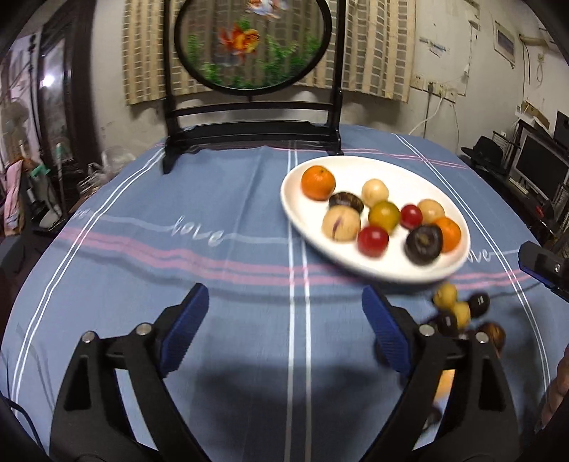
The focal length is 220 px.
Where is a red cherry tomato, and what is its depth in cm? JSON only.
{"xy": [372, 238], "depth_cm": 20.0}
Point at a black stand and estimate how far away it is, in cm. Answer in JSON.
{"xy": [180, 141], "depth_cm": 41.5}
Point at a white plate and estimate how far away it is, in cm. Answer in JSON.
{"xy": [408, 188], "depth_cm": 31.3}
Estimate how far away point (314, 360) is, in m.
0.14
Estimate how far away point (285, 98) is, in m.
0.95
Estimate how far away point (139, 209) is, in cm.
27.0
